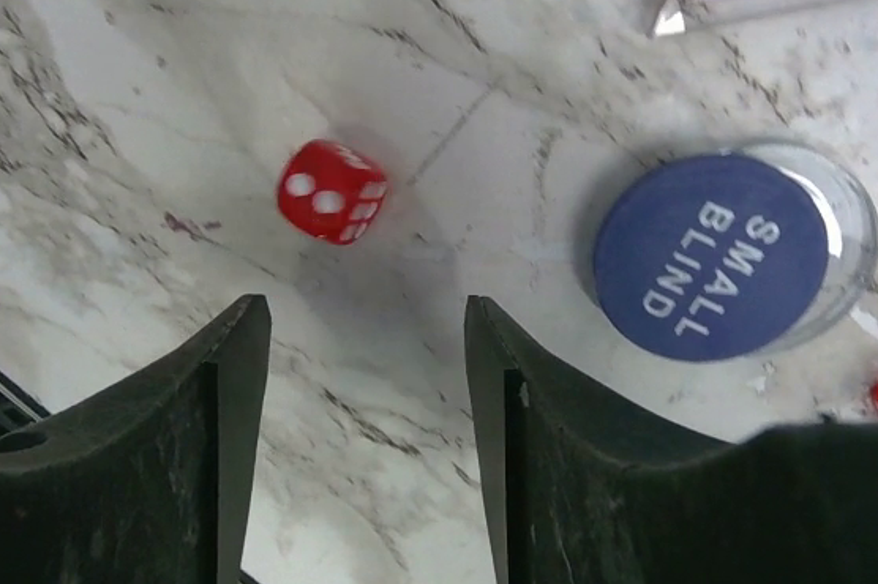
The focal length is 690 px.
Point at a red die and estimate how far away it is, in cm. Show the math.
Pixel: (332, 183)
Opposite edges: (284, 169), (374, 214)
Span in the image = sqrt((374 - 284)**2 + (214 - 169)**2) = 101 px
Physical span ~ 2.2 cm
Depth = focal length * physical span / span in the image = 690 * 2.2 / 101 = 15.0 cm
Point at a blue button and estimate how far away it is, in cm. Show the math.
Pixel: (712, 234)
Opposite edges: (594, 258), (828, 258)
Span in the image = 828 - 594 = 234 px
Physical span ~ 4.7 cm
Depth = focal length * physical span / span in the image = 690 * 4.7 / 234 = 13.9 cm
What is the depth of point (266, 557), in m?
0.20
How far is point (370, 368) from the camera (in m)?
0.17
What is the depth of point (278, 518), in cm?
19.6
